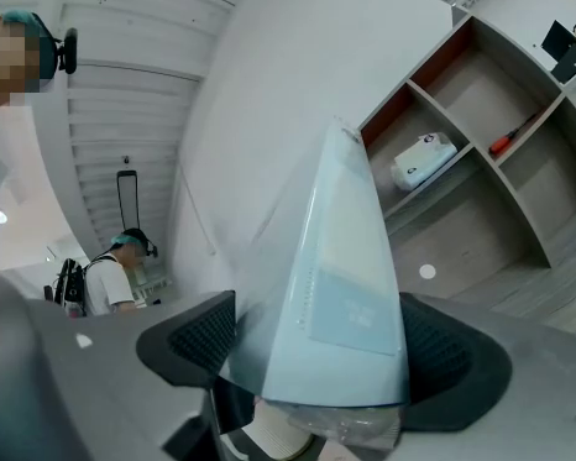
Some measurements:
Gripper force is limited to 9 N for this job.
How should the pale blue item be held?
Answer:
Gently, with a light, even grip.
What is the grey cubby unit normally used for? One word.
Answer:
Storage
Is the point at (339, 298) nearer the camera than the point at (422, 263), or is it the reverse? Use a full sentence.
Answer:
Of the point at (339, 298) and the point at (422, 263), the one in front from the camera's view is the point at (339, 298).
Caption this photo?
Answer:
A gripper holds a pale blue item in a room with shelving and people in the background.
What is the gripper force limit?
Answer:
9 N
